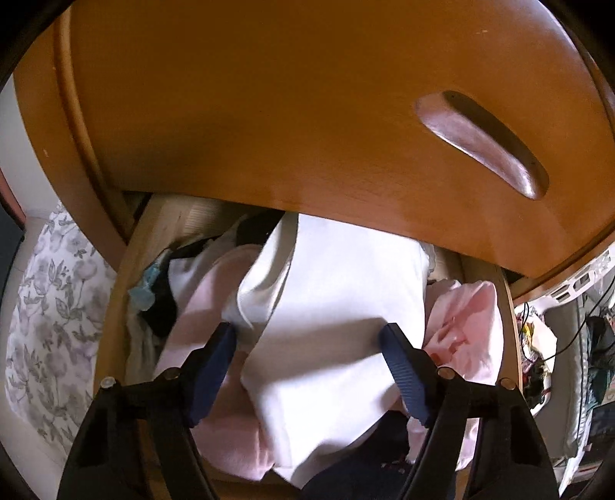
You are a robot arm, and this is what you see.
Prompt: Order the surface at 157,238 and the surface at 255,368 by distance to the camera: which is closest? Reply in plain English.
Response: The surface at 255,368 sits closer.

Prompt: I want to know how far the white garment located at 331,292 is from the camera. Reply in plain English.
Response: Maybe 0.107 metres.

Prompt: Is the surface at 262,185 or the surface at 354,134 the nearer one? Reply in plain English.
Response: The closer one is the surface at 354,134.

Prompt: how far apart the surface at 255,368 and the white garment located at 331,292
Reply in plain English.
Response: Approximately 0.047 metres.

